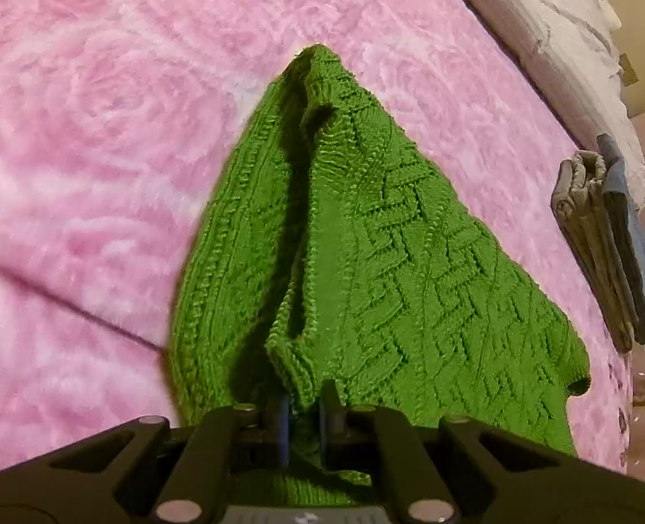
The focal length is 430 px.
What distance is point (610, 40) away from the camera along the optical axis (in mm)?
1030

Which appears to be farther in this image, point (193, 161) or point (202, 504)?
point (193, 161)

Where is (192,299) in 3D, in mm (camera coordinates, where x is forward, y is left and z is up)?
(181, 57, -16)

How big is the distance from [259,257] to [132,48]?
152 mm

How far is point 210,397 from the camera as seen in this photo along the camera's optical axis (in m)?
0.166

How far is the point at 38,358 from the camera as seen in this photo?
0.448 ft

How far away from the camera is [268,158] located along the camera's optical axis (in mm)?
236

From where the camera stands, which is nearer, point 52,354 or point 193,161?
point 52,354

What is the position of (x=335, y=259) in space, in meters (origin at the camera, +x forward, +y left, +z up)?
(0.214, -0.007, 0.002)

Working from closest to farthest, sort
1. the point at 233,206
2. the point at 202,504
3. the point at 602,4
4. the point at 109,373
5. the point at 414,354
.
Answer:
the point at 202,504 < the point at 109,373 < the point at 233,206 < the point at 414,354 < the point at 602,4

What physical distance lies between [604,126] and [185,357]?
3.106 ft

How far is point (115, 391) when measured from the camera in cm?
15.2

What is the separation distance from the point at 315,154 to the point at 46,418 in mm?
184

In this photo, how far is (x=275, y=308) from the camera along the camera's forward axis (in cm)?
20.1

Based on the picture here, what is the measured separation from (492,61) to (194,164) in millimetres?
601

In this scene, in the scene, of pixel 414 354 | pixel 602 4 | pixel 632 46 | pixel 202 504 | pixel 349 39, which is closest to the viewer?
pixel 202 504

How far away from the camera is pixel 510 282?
0.344 metres

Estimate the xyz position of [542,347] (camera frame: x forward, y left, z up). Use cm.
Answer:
(35.3, -20.3, -7.6)

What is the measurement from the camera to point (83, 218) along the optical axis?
0.172m

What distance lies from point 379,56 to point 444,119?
101 millimetres

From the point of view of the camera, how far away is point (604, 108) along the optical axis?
0.741 metres

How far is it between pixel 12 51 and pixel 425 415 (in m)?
0.307

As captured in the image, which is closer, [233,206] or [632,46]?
[233,206]
